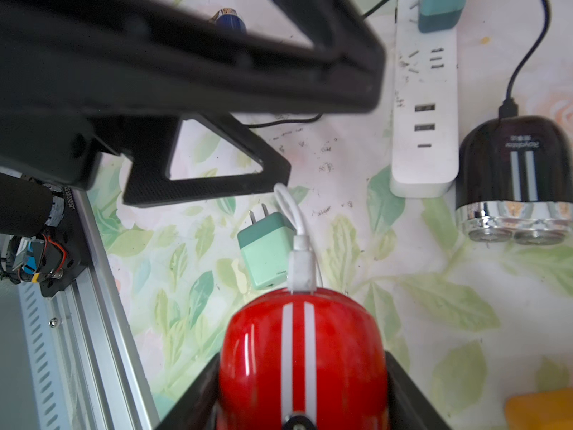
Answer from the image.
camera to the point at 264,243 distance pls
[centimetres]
19.0 centimeters.

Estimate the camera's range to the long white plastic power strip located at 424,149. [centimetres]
15.7 centimeters.

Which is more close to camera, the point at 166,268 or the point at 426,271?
The point at 426,271.

